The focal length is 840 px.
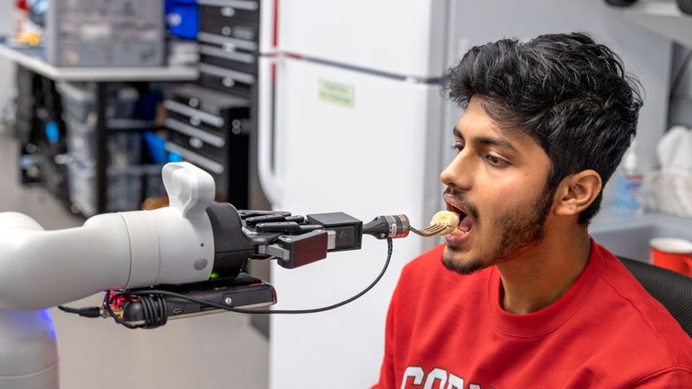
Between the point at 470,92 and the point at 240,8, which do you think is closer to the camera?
the point at 470,92

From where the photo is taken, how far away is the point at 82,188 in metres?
4.66

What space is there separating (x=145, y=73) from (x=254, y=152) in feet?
4.13

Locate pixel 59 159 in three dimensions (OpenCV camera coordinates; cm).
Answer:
(-173, -21, 505)

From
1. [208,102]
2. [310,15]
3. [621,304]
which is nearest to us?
[621,304]

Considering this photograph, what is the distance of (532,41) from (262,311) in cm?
58

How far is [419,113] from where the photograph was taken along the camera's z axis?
1.92 m

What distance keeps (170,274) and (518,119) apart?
0.57 meters

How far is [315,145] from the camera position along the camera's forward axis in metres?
2.30

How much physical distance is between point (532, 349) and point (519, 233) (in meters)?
0.17

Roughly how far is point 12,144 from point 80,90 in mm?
2824

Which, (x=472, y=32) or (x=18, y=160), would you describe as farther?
(x=18, y=160)

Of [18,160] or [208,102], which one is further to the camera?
[18,160]

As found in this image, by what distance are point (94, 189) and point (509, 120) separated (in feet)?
12.0

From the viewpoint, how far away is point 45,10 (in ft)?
15.6

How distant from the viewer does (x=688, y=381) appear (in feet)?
3.48

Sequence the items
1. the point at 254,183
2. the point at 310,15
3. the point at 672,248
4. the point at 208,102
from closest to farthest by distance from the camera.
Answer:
the point at 672,248 < the point at 310,15 < the point at 254,183 < the point at 208,102

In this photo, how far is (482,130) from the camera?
3.95 ft

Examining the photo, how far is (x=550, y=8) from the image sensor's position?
6.53 ft

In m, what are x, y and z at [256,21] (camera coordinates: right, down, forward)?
(-0.40, -0.78, 3.78)

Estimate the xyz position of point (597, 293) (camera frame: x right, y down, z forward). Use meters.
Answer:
(0.36, 0.14, 1.19)

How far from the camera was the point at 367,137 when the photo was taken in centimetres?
209

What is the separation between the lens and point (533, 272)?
125cm
